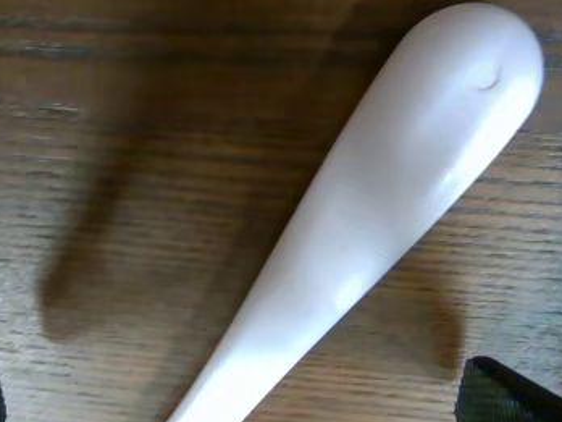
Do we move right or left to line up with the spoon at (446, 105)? Right
